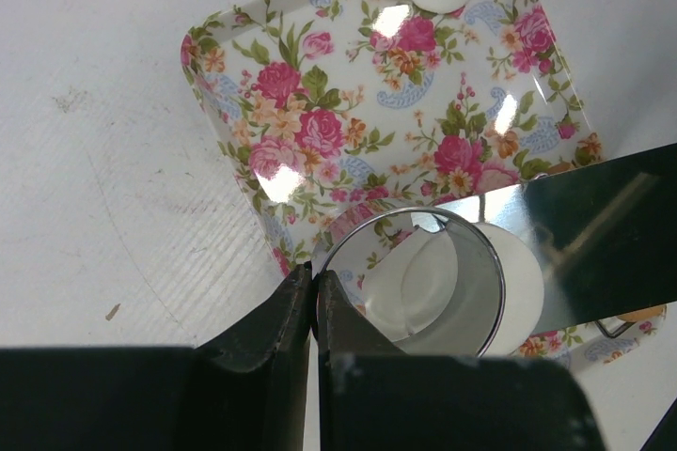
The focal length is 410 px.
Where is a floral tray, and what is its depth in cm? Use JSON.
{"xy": [377, 99], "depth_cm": 25.4}
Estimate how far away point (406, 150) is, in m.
0.26
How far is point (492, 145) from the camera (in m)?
0.26
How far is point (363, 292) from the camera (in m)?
0.18
